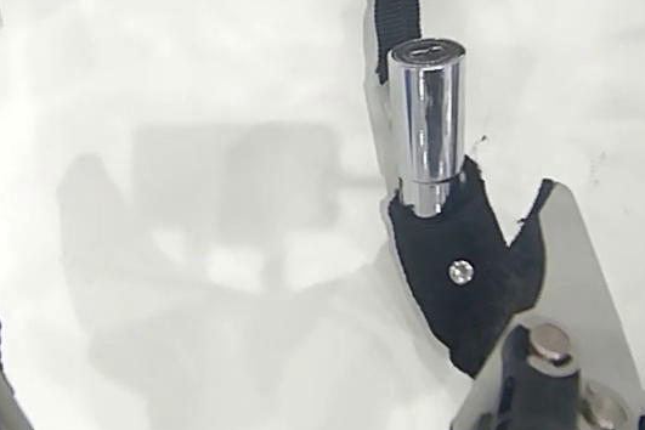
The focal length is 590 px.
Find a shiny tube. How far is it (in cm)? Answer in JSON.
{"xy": [423, 66], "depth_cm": 14.0}
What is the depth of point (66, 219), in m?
0.199
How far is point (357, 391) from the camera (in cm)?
18.4
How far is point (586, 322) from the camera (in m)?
0.090
